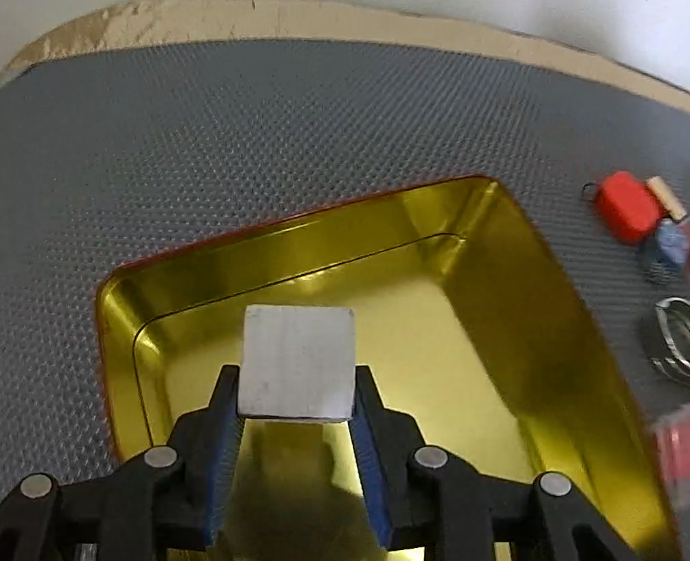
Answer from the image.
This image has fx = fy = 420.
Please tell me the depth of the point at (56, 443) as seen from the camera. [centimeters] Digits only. 16.3
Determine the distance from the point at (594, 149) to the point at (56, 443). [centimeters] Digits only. 43.5
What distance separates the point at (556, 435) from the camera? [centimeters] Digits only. 18.3
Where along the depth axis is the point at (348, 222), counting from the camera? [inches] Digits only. 7.4
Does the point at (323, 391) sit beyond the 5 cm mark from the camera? Yes.
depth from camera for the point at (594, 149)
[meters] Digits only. 0.305
